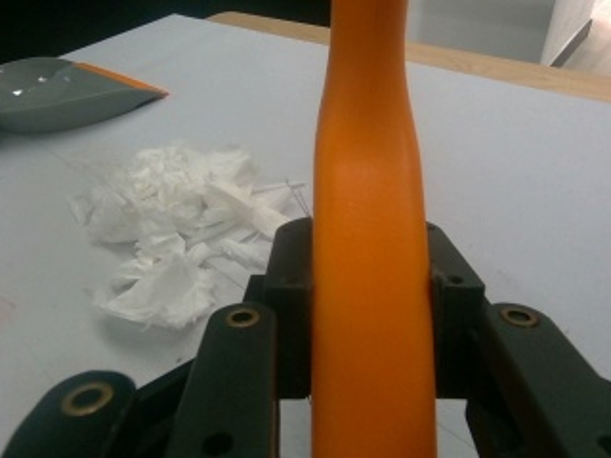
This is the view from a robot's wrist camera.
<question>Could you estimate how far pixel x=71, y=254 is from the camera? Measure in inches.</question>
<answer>10.1</answer>
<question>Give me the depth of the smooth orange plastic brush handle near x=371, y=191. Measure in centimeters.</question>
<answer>8.4</answer>
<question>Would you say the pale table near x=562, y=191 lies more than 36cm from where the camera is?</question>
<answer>no</answer>
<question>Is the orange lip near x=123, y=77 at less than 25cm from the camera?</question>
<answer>no</answer>
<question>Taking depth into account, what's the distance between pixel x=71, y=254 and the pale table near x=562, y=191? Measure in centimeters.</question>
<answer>30.4</answer>
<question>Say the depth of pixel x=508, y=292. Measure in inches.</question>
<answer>7.9</answer>
